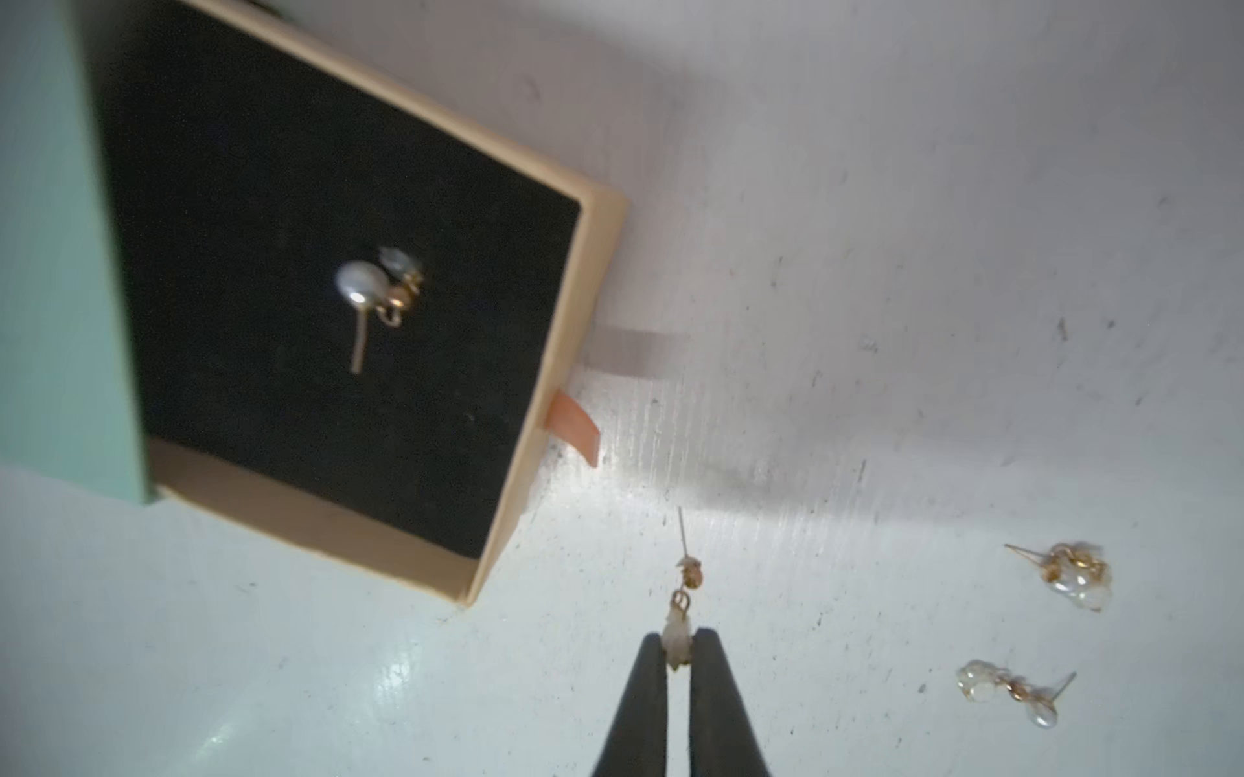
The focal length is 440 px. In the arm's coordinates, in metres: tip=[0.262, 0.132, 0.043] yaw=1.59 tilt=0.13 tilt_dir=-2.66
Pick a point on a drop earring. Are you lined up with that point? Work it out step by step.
Drop earring: pixel (680, 592)
Spot straight below the gripper: (659, 550)
Gap right in the image ~ 0.006 m
Gap up in the image ~ -0.011 m
Image right, in the arm's axes = (cos(yaw), sin(yaw)) = (cos(1.59), sin(1.59)) = (-0.019, 1.000)
Image up, in the arm's axes = (-sin(yaw), cos(yaw)) = (-1.000, -0.019)
Move = gap right * image right + gap up * image up = 0.006 * (-0.019, 1.000) + (-0.011) * (-1.000, -0.019) = (0.011, 0.006) m
New position = tip + move = (0.262, 0.132) + (0.011, 0.006) = (0.273, 0.138) m
Length of the move = sqrt(0.011**2 + 0.006**2) = 0.013 m
Lined up (within 0.02 m)? 0.013 < 0.02, so yes
